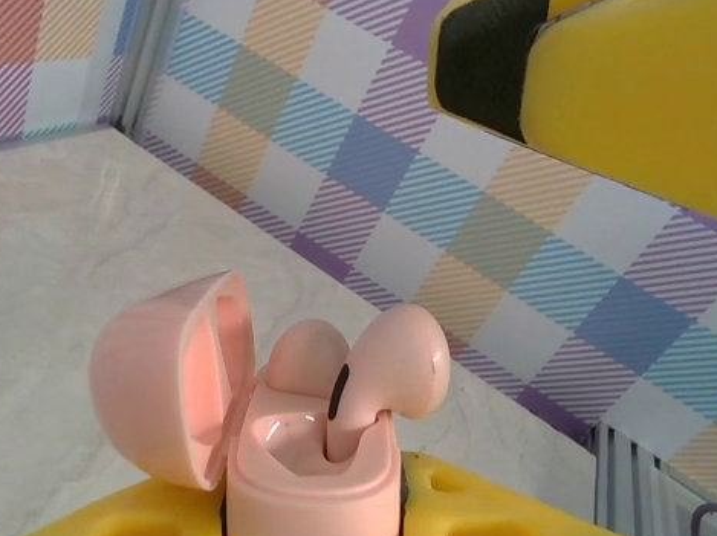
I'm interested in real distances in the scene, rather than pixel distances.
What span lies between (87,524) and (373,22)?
0.689m

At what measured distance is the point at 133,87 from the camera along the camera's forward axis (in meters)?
0.787

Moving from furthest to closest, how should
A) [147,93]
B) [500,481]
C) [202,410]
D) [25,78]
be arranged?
1. [147,93]
2. [25,78]
3. [500,481]
4. [202,410]

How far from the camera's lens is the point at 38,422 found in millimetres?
391

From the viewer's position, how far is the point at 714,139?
0.232 feet

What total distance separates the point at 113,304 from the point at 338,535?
0.500m

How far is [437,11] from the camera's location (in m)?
0.652

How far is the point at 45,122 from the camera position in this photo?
70.2 cm

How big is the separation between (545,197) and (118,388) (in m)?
0.663

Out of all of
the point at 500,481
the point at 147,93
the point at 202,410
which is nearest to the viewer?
the point at 202,410

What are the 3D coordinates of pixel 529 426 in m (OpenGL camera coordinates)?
(0.184, -0.172, -0.663)

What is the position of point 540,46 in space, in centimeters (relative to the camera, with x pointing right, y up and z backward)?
(2.2, 2.7, -7.6)

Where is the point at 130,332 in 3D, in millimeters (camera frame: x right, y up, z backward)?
(-26, -7, -66)

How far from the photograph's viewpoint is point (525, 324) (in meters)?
0.734

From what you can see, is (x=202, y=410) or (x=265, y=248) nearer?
(x=202, y=410)

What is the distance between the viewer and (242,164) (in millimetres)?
801

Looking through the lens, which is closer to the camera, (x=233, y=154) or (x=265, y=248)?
(x=265, y=248)

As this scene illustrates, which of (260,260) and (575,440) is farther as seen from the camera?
(575,440)

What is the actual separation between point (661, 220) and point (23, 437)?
619mm

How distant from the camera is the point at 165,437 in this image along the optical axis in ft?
0.208

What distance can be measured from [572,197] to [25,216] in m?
0.563

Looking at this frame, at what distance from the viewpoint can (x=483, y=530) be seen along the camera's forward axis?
0.226 ft

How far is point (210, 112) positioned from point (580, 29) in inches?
30.53
